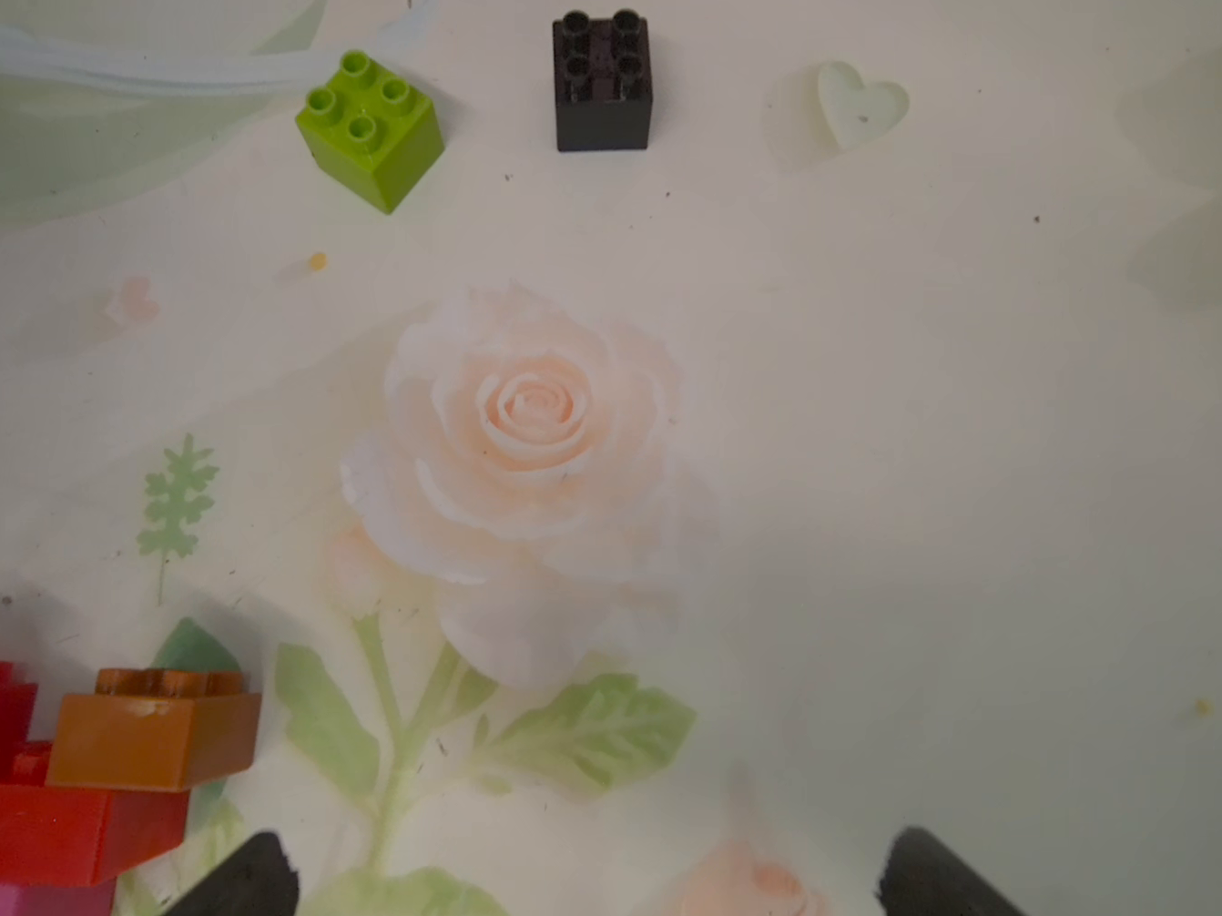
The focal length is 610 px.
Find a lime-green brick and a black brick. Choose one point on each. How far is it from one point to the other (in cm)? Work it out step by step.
Lime-green brick: at (373, 127), depth ≈ 18.9 cm
Black brick: at (601, 85), depth ≈ 19.9 cm
Difference across the image ≈ 7.3 cm
Depth difference = 19.9 - 18.9 = 1.0 cm
Total distance = √(difference across the image² + depth difference²) = √(7.3² + 1.0²) = 7.4 cm
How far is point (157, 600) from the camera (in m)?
0.18
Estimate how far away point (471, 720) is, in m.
0.17
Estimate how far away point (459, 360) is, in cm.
19.7
